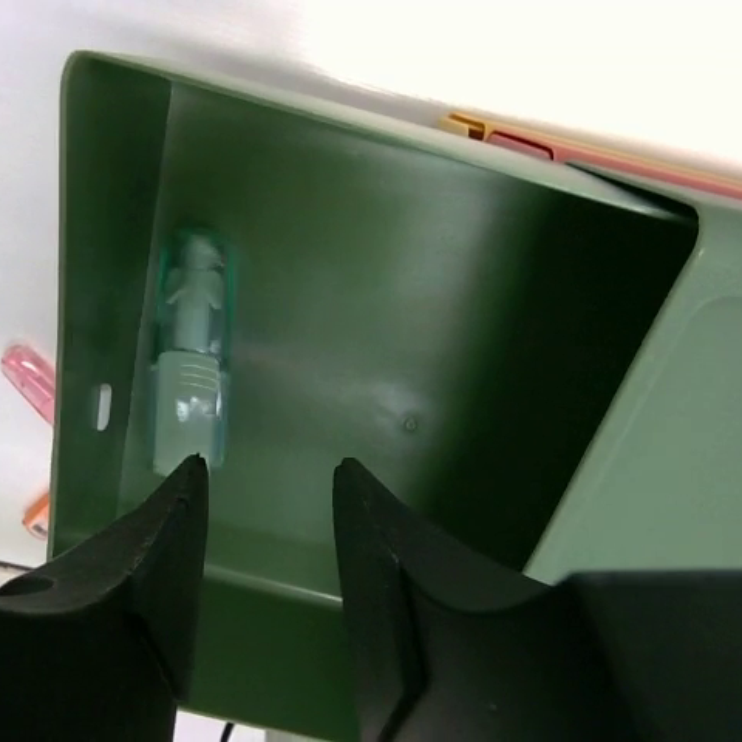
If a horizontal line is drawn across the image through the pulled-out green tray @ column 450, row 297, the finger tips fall below it.
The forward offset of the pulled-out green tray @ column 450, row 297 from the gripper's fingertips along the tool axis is 59 millimetres.
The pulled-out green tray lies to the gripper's right.
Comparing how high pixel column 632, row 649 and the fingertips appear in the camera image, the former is lower.
